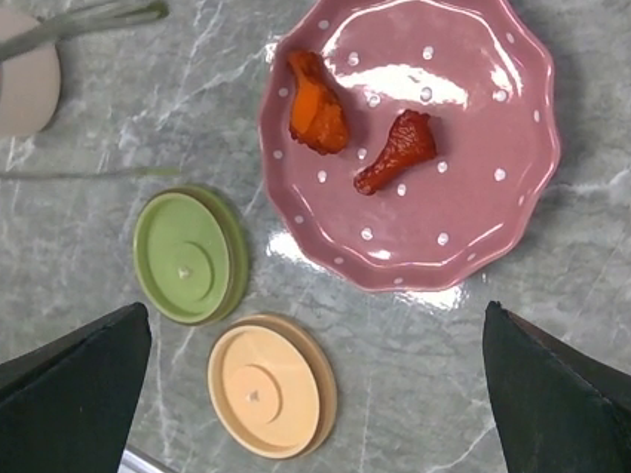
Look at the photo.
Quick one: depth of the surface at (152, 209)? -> 48.0 cm
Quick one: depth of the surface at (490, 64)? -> 32.7 cm
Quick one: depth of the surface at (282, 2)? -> 40.5 cm
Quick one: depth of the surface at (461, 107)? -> 34.0 cm
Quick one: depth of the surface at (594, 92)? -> 31.0 cm
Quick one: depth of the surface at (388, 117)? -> 36.5 cm
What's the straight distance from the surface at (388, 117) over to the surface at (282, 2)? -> 11.8 cm
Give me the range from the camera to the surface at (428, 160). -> 34.8 cm
